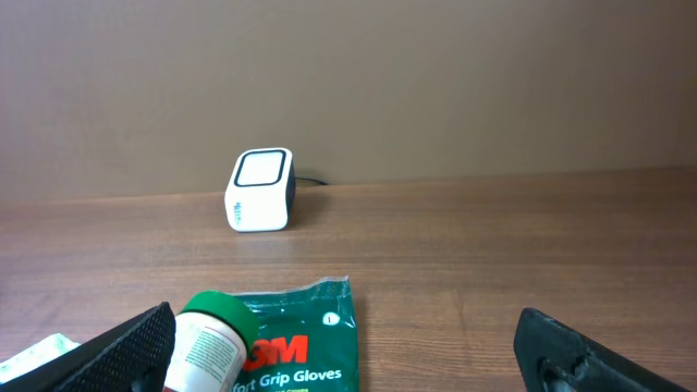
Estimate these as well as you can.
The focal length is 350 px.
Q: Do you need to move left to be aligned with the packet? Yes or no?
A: yes
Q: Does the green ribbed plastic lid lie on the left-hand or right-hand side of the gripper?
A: left
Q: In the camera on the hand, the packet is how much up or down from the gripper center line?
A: down 0.172 m
